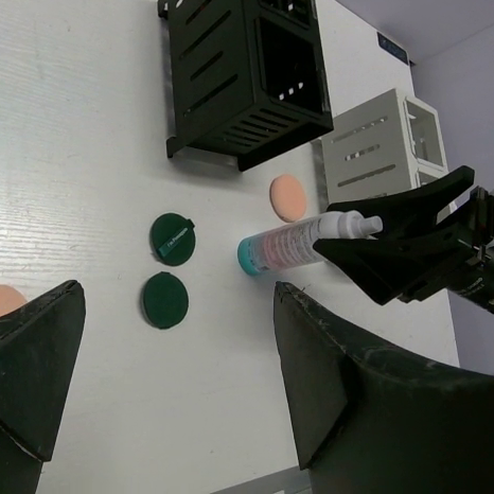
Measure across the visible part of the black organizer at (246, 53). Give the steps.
Real span ≈ 14.9 cm
Opposite edges: (172, 80), (323, 70)
Span in the image = √((323 - 172)² + (80 - 70)²) = 151 px
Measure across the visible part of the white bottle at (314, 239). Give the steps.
Real span ≈ 15.2 cm
Opposite edges: (240, 263), (381, 219)
Span in the image = √((381 - 240)² + (263 - 219)²) = 148 px
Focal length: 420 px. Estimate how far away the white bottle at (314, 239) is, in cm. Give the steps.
Distance = focal length × real span / span in the image = 420 × 15.2 / 148 = 43.1 cm
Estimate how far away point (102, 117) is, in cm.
39.9
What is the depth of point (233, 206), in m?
0.477
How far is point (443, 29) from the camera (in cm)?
78.6
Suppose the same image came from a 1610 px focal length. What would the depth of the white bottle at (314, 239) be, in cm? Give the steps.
Distance = focal length × real span / span in the image = 1610 × 15.2 / 148 = 165.4 cm
